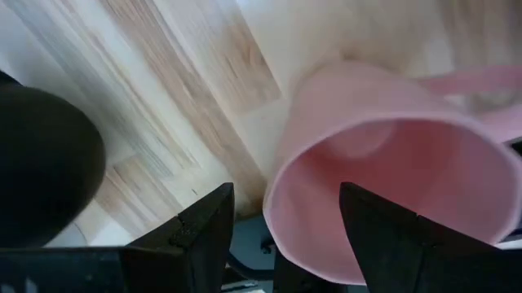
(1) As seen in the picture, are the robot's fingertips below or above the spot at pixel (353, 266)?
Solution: above
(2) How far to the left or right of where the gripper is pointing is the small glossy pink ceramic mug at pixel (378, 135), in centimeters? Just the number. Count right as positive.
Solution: 7.5
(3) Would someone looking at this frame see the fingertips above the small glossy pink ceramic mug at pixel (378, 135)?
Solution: no
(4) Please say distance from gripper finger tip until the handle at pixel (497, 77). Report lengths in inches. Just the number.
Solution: 6.7
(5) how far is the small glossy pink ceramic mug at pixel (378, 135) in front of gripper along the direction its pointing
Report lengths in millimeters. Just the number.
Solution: 92
